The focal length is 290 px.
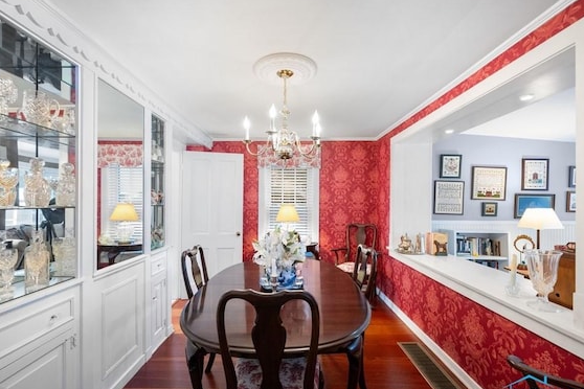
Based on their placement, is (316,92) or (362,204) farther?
(362,204)

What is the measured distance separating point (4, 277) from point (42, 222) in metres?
0.33

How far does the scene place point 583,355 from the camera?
1317mm

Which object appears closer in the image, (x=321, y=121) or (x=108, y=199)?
(x=108, y=199)

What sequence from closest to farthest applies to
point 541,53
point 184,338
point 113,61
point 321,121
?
point 541,53 → point 113,61 → point 184,338 → point 321,121

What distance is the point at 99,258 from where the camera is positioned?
74.6 inches

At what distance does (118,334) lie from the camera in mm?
2078

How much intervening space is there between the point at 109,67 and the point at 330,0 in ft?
5.08

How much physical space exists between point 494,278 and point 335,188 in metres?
2.56

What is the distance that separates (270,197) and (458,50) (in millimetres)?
3190

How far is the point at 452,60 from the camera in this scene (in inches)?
81.2

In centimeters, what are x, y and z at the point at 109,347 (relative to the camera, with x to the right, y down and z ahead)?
(-128, 108, 197)

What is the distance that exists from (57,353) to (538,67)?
10.1 ft

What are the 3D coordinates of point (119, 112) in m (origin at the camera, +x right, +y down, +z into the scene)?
(-1.31, -0.62, 2.18)

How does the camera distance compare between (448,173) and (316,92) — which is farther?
(448,173)

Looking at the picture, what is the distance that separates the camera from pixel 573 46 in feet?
4.68

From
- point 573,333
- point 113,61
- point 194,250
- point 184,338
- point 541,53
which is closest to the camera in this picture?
point 573,333

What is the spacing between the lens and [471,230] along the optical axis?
4448mm

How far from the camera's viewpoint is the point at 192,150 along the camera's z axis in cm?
456

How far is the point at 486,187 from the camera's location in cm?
458

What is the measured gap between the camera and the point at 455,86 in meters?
2.43

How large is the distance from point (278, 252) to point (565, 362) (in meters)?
1.61

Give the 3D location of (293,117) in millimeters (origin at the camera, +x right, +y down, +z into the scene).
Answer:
(14, -904, 3431)
